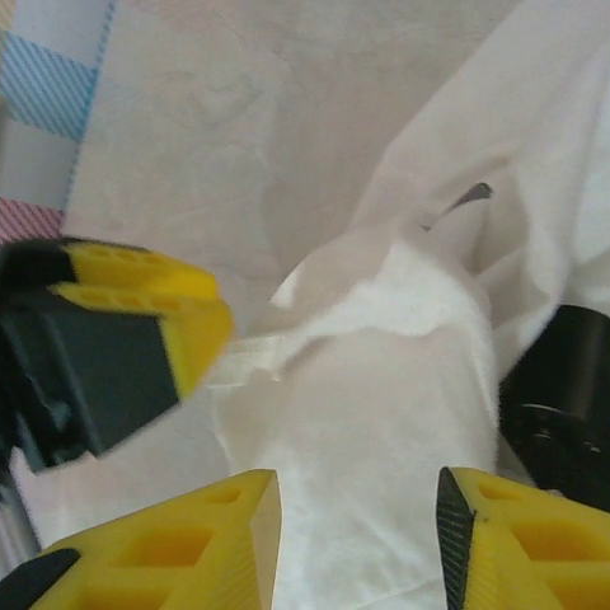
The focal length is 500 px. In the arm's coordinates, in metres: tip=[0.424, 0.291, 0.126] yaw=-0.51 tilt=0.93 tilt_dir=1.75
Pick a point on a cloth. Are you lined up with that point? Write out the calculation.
Cloth: pixel (202, 127)
Going straight down, the gripper lands at: (529, 460)
Error right in the image: about -0.237 m
Error up in the image: about 0.223 m
Image right, in the arm's axes = (cos(yaw), sin(yaw)) = (cos(-0.51), sin(-0.51)) = (0.873, -0.488)
Image up, in the arm's axes = (-sin(yaw), cos(yaw)) = (0.488, 0.873)
Move = error right * image right + error up * image up = -0.237 * (0.873, -0.488) + 0.223 * (0.488, 0.873) = (-0.098, 0.310) m
New position = tip + move = (0.424, 0.291) + (-0.098, 0.310) = (0.326, 0.601) m
Distance to move = sqrt((-0.098)^2 + 0.310^2) = 0.325 m
Lined up (within 0.02 m)? 0.325 >= 0.02, so no
